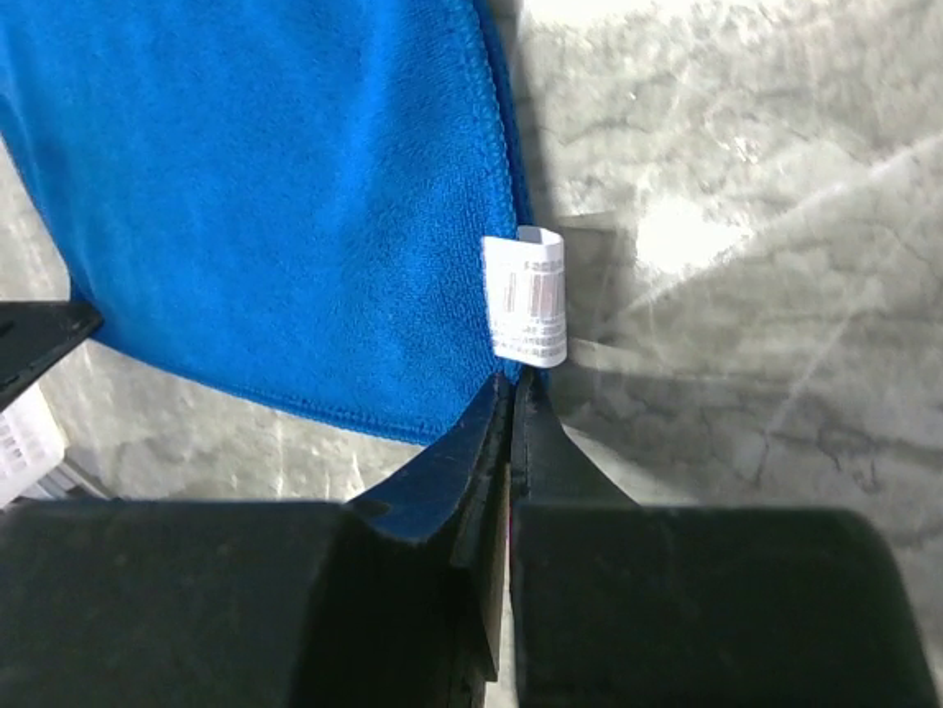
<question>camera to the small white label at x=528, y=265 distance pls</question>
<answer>130 mm</answer>
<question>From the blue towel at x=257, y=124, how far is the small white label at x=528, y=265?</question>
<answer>105 mm</answer>
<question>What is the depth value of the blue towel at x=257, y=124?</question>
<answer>184 mm</answer>
